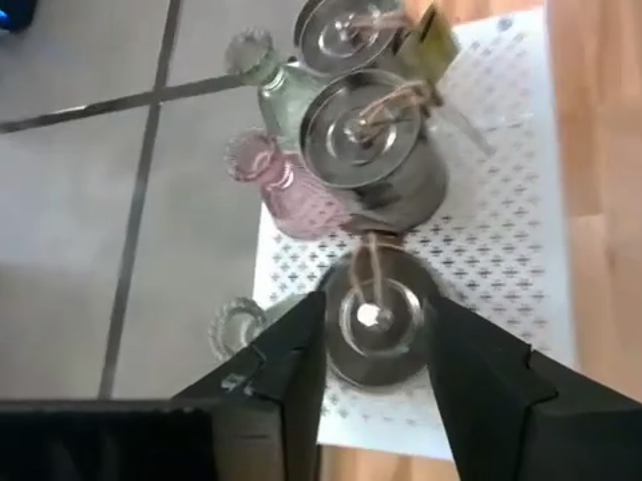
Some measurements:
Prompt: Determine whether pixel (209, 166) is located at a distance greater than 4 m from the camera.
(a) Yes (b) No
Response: (b)

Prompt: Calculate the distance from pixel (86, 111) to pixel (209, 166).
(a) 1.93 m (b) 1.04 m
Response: (b)

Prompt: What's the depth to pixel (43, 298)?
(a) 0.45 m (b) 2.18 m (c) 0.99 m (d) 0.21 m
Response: (b)

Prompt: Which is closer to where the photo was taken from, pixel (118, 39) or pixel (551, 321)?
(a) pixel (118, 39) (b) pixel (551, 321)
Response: (b)

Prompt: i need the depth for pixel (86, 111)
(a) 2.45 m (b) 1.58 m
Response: (a)

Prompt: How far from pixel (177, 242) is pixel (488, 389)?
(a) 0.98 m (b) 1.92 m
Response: (b)

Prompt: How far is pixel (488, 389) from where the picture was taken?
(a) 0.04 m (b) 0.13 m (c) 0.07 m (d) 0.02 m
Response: (c)

